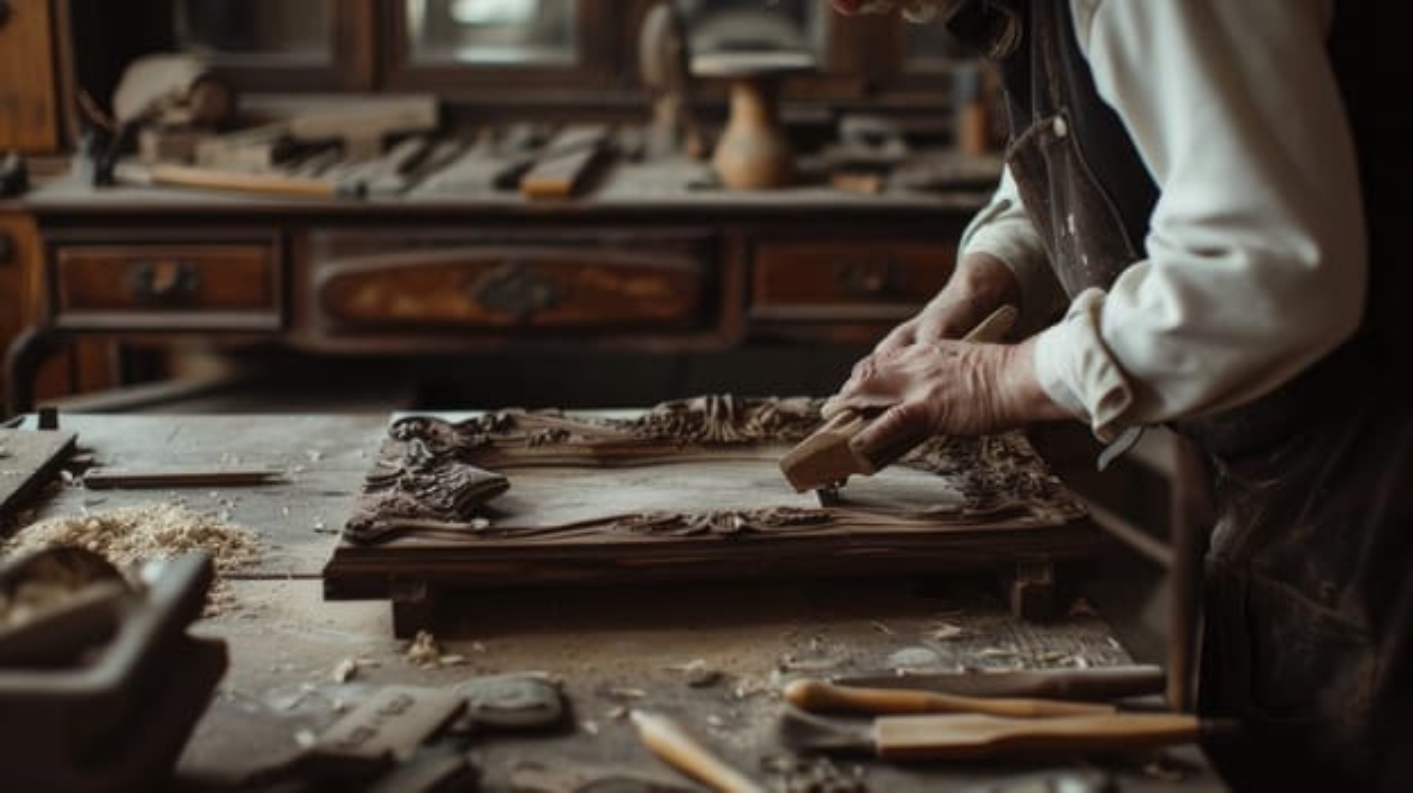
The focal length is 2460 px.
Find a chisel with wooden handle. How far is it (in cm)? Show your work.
Position in the image: (990, 737)
Edge pixels: (782, 737), (1208, 728)
Span in the image = √((1208 - 782)² + (737 - 728)²) = 426 px
Physical span ≈ 29.3 cm
Distance from the camera = focal length × physical span / span in the image = 2460 × 29.3 / 426 = 169.2 cm
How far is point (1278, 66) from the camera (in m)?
1.70
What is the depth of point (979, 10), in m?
1.99
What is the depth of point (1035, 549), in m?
1.91
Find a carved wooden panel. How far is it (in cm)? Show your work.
Position in the image: (684, 499)
Edge pixels: (358, 506), (1078, 506)
Span in the image = 1078 - 358 = 720 px
Physical span ≈ 57.3 cm
Distance from the camera = focal length × physical span / span in the image = 2460 × 57.3 / 720 = 195.8 cm
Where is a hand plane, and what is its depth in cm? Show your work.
Position in the image: (845, 424)
Edge pixels: (793, 485), (1015, 316)
Span in the image = √((1015 - 793)² + (485 - 316)²) = 279 px
Physical span ≈ 22.2 cm
Distance from the camera = focal length × physical span / span in the image = 2460 × 22.2 / 279 = 195.7 cm
